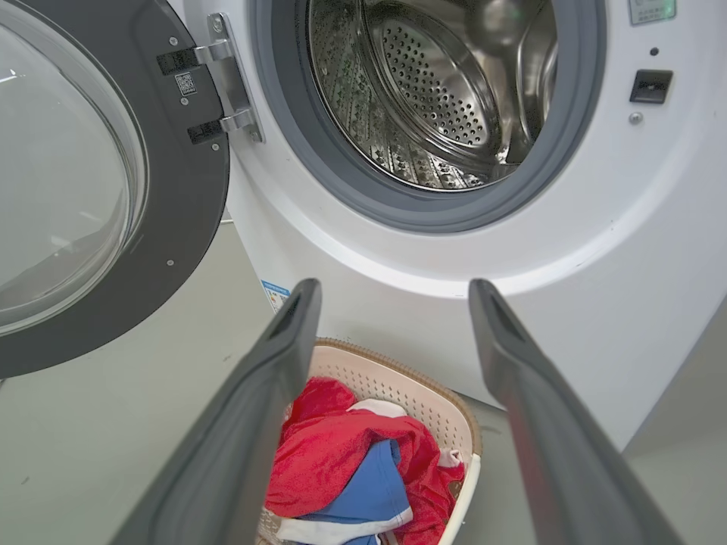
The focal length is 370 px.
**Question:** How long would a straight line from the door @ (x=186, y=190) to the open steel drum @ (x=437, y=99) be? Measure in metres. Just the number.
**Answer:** 0.50

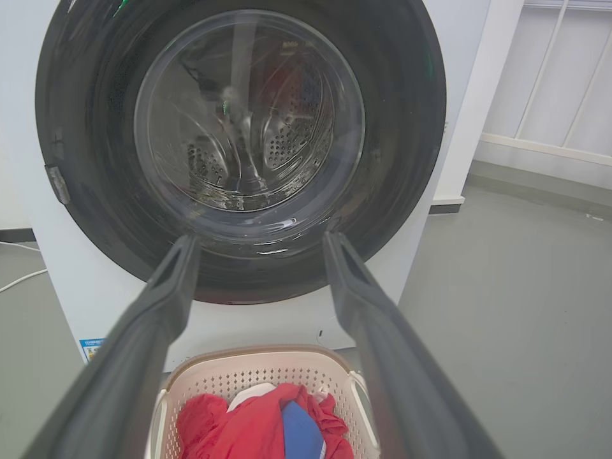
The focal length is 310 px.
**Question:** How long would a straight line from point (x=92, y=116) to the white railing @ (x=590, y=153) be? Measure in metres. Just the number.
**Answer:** 2.07

